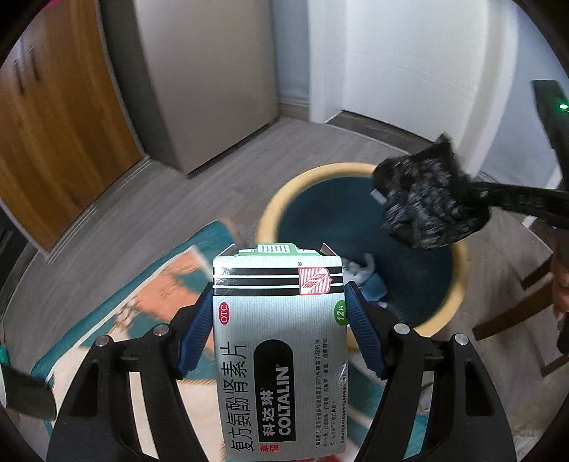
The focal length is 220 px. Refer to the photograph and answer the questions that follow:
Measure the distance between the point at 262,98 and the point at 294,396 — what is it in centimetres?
98.1

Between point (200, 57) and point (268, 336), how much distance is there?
75.5 cm

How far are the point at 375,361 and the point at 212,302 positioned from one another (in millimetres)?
79

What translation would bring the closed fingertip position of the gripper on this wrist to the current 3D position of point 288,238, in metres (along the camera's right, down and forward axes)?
(0.008, -0.028, 0.153)

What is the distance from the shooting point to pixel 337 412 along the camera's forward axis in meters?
0.085

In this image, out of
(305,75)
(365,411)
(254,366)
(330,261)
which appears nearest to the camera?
(254,366)

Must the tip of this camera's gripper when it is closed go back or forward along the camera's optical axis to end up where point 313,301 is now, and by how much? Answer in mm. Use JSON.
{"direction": "back", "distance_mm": 26}

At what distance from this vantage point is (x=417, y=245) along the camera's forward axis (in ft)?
0.555

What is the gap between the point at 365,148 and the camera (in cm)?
80.6

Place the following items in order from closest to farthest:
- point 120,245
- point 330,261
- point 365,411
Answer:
point 330,261, point 365,411, point 120,245

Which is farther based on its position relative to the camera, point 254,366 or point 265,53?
point 265,53

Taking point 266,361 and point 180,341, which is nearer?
point 180,341

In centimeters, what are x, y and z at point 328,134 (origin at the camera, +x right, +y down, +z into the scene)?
(20.4, -43.1, 87.7)

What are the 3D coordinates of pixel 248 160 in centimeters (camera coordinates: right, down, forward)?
(-12.4, -26.9, 77.7)

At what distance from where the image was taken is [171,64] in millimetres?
429

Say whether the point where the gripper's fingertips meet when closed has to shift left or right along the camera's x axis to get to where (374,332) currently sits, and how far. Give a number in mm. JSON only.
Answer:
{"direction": "right", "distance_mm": 36}

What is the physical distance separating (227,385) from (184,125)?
0.718 meters

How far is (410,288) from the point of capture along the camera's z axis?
31.3cm

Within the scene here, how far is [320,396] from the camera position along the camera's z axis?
88mm

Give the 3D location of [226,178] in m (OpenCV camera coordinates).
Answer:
(-0.190, -0.189, 0.721)

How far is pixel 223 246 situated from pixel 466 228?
0.266 metres

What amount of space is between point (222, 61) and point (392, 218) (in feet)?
2.449

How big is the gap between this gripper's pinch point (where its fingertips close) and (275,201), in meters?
0.153

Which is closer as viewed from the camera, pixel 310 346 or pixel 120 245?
pixel 310 346

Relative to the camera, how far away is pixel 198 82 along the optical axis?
0.539 meters

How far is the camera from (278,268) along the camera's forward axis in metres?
0.109

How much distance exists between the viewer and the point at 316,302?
10.5 cm
